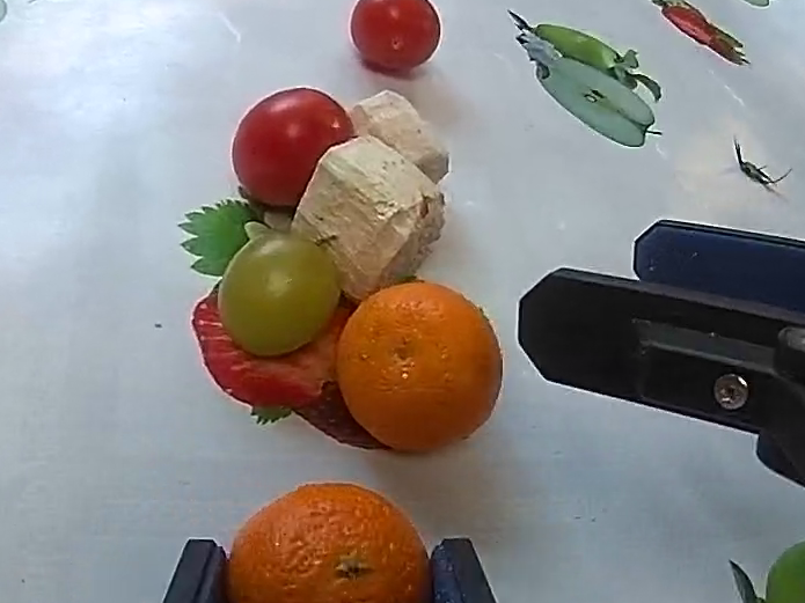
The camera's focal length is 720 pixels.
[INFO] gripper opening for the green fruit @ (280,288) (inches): 1.1
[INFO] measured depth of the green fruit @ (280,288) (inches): 5.9
